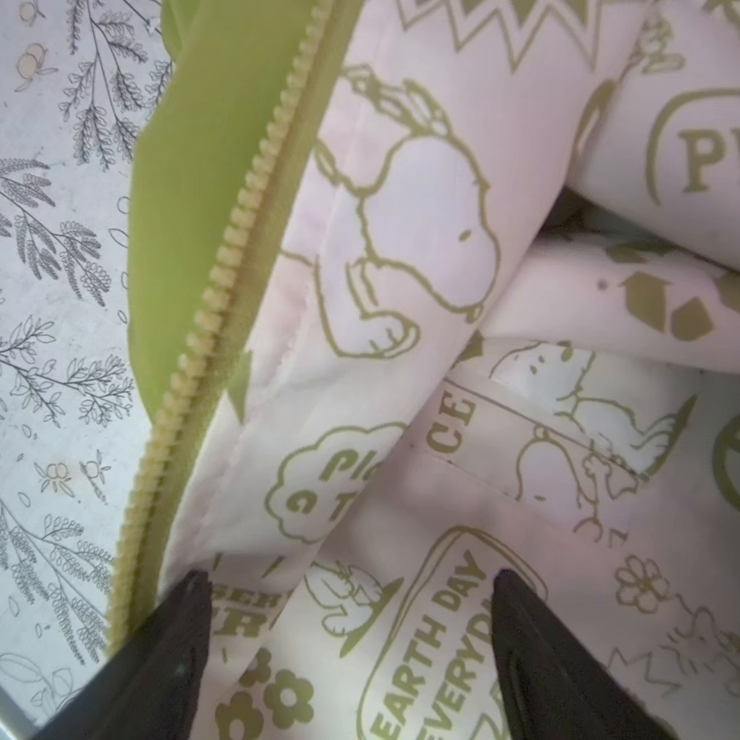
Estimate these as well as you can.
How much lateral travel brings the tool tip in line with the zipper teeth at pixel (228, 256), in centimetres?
2.0 centimetres left.

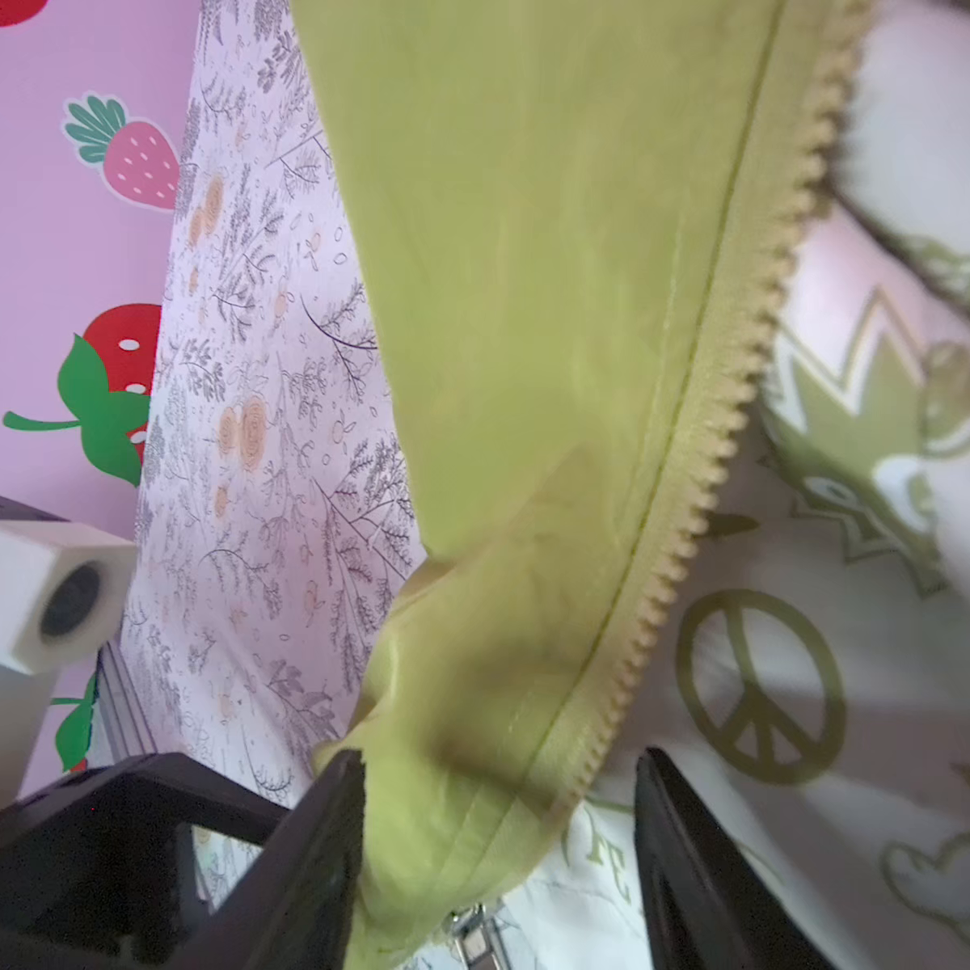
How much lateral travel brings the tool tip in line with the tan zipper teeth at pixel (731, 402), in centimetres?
3.1 centimetres right.

